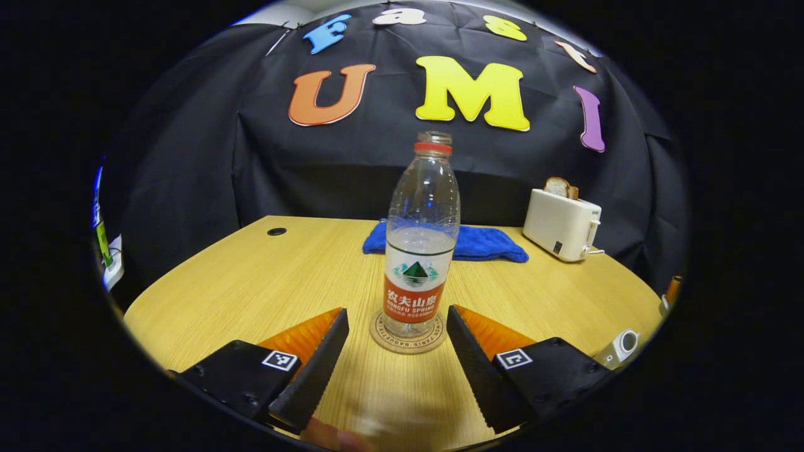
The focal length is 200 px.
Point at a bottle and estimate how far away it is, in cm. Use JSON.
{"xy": [423, 223], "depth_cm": 13.2}
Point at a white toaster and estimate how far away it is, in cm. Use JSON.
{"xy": [562, 220], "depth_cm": 32.3}
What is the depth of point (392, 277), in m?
0.151
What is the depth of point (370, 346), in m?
0.160
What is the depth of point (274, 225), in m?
0.485
